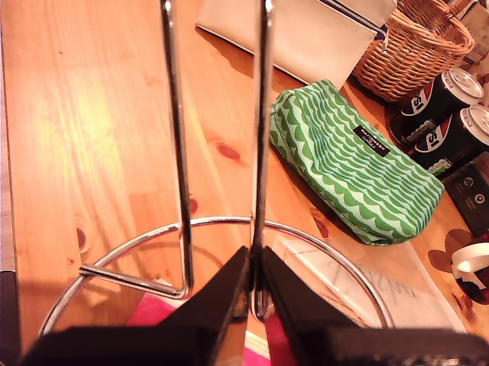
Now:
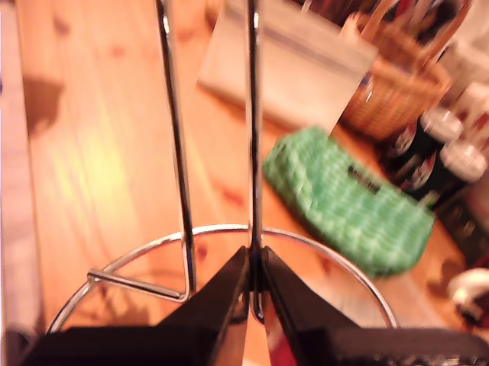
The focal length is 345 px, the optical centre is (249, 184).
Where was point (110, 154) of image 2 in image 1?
[95, 97]
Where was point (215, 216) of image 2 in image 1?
[207, 172]
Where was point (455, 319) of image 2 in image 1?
[455, 291]
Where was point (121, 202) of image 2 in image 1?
[105, 149]
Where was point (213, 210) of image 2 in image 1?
[206, 164]
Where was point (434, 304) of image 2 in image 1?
[435, 275]
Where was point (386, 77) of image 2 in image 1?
[405, 30]
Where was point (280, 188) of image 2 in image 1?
[280, 145]
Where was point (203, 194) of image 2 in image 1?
[196, 147]
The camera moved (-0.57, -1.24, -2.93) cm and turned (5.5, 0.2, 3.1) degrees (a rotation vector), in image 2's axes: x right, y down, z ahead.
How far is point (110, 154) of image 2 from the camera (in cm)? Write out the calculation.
Same point in image 1: (95, 97)
Lens distortion: small
Without the rotation = (95, 97) rotated by (-5.5, -0.2, -3.1) degrees = (93, 140)
Disparity in x = 93 − 110 = -17 px
Pixels from centre = 93 − 249 = -156 px
Depth = (focal length × move right − pixels from centre × move ahead) ÷ disparity = (345 × (-0.57) − (-156) × (-2.93)) ÷ (-17) = (-196.65 − 457.08) ÷ (-17) = -653.73 ÷ (-17) = 38.5 cm
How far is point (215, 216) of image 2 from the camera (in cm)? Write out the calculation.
Same point in image 1: (207, 172)
Lens distortion: small
Without the rotation = (207, 172) rotated by (-5.5, -0.2, -3.1) degrees = (206, 207)
Disparity in x = 206 − 215 = -9 px, too small to triangulate
Depth by eye ≈ 38.7 cm
